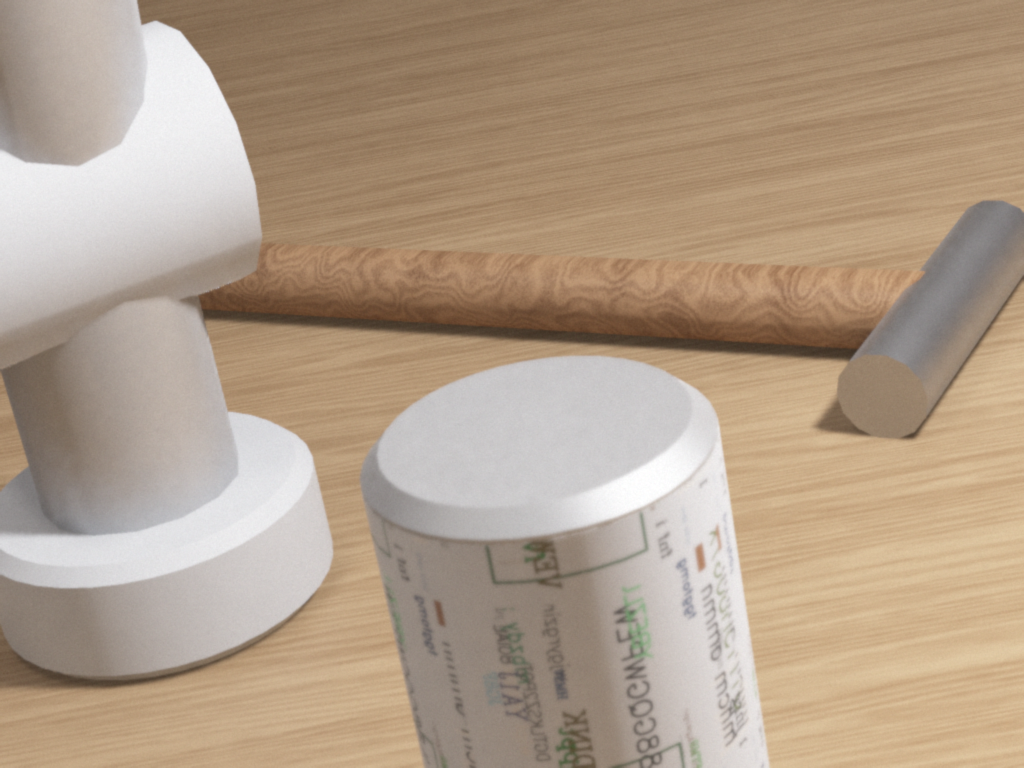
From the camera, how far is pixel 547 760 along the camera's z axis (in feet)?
1.321

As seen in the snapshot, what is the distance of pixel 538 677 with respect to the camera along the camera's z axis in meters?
0.395

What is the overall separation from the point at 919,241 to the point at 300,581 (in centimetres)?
26.9

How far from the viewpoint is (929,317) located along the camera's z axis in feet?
2.127

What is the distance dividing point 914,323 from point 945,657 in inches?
5.30

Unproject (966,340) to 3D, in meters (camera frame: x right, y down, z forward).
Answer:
(0.132, -0.013, 0.656)

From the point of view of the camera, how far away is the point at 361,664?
580mm

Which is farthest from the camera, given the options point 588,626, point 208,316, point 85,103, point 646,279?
point 208,316

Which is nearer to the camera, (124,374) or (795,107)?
(124,374)

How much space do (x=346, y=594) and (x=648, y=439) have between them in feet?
0.759

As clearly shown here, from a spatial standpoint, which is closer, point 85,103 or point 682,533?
point 682,533

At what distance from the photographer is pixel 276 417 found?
72.3 centimetres

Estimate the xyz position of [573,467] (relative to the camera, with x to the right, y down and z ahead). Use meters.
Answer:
(0.011, 0.015, 0.394)

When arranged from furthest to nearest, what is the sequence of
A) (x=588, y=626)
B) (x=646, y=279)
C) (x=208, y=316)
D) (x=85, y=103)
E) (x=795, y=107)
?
(x=795, y=107) → (x=208, y=316) → (x=646, y=279) → (x=85, y=103) → (x=588, y=626)

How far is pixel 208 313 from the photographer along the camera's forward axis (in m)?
0.812

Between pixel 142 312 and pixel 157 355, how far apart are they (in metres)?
0.013

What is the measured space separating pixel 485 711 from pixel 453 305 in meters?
0.355

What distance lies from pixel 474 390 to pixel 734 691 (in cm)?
7.4

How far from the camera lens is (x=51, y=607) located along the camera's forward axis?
58.4cm

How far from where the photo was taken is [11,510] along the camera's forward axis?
0.615 meters

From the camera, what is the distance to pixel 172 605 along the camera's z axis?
58.0cm

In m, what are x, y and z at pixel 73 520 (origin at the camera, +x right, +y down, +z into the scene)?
(-0.115, 0.036, 0.595)

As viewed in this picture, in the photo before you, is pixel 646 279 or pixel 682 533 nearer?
pixel 682 533
